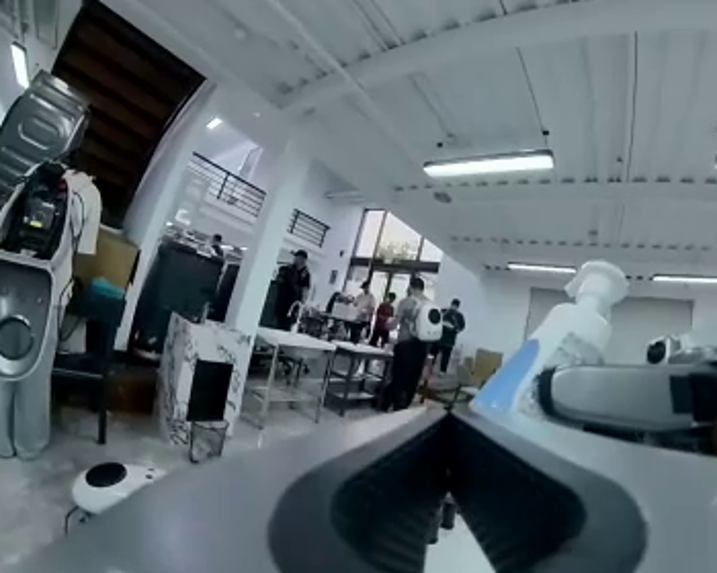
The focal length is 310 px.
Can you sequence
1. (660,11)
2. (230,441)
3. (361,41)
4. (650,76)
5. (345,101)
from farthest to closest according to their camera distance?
(345,101)
(230,441)
(361,41)
(650,76)
(660,11)

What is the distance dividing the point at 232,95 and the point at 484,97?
2.141 m

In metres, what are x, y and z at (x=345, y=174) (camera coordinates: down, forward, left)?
(-1.215, 3.310, 0.177)

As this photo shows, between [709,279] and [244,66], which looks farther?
[709,279]

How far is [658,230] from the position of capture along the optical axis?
2.624m

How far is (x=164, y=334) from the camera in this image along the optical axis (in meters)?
2.454

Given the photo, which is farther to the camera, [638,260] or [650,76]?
[638,260]

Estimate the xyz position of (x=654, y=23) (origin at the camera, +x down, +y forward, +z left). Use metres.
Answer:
(-1.238, 0.695, -1.286)

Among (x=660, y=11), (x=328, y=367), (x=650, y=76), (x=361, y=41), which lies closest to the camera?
(x=660, y=11)

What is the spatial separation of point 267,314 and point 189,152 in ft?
5.631

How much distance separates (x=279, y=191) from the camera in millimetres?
2772

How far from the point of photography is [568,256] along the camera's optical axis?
386.6cm

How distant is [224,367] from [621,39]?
323.8 centimetres

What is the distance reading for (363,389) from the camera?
4.038 meters

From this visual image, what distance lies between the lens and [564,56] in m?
1.292

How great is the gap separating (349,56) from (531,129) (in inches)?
61.58

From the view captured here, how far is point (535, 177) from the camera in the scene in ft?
8.738

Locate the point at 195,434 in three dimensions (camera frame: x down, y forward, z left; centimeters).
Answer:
(90.8, 183.0, 103.1)

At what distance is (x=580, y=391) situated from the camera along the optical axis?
10.7 centimetres

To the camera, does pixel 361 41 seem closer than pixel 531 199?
Yes

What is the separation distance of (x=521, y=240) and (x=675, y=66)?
3.554m

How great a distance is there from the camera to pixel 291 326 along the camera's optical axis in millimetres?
3316

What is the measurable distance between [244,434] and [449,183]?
3264 millimetres
